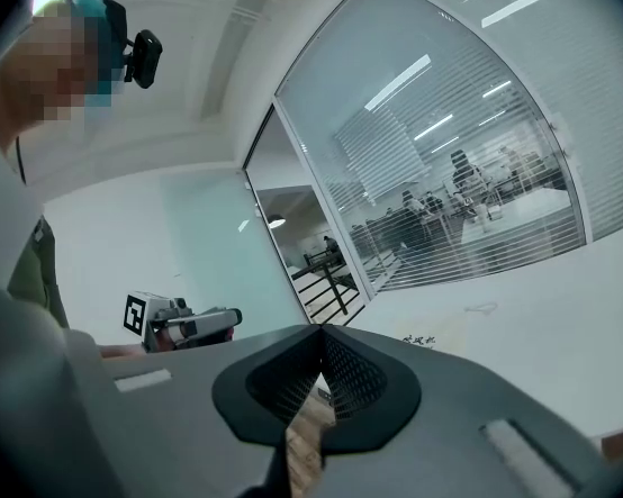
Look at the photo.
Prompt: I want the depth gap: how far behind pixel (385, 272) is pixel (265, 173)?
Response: 3.6 feet.

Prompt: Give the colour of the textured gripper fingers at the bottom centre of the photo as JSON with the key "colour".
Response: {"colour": "black"}

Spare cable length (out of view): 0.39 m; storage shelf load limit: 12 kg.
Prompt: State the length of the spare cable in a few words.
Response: 0.39 m

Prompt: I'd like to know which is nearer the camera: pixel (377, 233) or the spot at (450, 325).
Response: The spot at (450, 325).

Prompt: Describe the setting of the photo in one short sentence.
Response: It is an indoor room with white walls and a glass partition looking onto a larger workspace.

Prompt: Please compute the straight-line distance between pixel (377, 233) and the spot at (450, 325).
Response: 1.8 feet.

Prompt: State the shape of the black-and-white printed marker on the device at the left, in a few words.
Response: Roughly square

